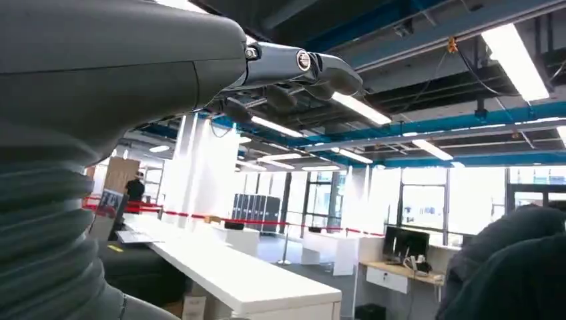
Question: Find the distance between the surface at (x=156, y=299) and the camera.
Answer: 61.7 cm

